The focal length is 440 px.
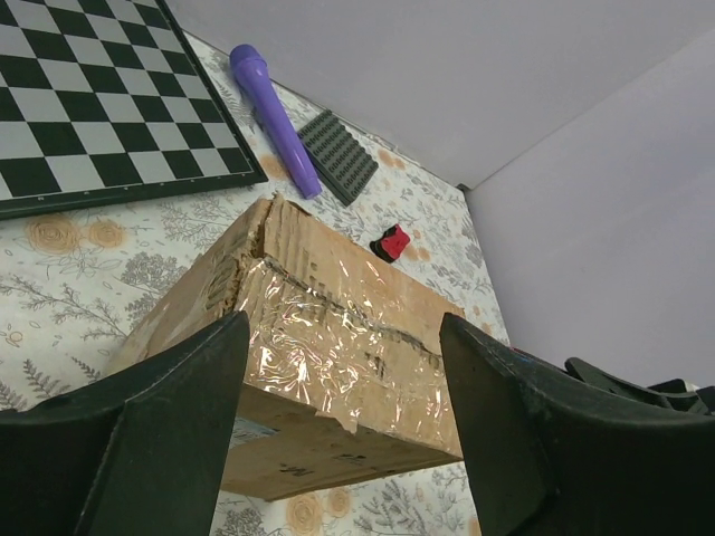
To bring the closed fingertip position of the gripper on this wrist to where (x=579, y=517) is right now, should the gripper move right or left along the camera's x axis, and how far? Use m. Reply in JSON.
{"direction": "right", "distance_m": 0.036}

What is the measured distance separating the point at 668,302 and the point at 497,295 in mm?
299

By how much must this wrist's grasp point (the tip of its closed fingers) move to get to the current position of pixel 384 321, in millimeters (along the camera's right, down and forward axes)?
(21, 9, 90)

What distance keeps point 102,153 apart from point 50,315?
0.158 m

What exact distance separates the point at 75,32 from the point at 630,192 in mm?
835

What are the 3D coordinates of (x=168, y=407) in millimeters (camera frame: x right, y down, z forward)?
(-35, 26, 85)

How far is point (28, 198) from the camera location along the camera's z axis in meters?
0.339

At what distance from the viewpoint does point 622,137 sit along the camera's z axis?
78.4 cm

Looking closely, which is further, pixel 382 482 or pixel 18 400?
pixel 382 482

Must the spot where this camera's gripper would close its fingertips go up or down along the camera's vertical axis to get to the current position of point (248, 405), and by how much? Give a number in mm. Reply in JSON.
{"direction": "down", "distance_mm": 41}

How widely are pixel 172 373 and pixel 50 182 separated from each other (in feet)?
1.149

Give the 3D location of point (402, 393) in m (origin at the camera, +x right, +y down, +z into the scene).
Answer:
(0.028, 0.062, 0.225)

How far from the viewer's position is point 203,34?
2.060ft

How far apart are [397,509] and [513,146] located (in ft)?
2.467

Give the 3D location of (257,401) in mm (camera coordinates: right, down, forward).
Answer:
(-39, 55, 187)

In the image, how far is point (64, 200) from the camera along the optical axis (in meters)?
0.357

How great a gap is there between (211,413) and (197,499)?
20 millimetres

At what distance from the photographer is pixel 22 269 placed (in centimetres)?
33.3

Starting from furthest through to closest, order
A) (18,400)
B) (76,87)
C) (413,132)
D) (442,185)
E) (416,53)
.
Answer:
(442,185)
(413,132)
(416,53)
(76,87)
(18,400)

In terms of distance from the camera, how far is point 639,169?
2.459 ft

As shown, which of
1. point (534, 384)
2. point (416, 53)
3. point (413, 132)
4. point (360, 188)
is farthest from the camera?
point (413, 132)

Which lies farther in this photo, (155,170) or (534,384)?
(155,170)

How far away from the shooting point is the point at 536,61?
74.9cm

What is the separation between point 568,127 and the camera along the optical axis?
873 mm

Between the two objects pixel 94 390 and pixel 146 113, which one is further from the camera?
pixel 146 113

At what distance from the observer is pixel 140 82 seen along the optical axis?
18.51 inches

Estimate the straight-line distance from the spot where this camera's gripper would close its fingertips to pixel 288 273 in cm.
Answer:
6.6
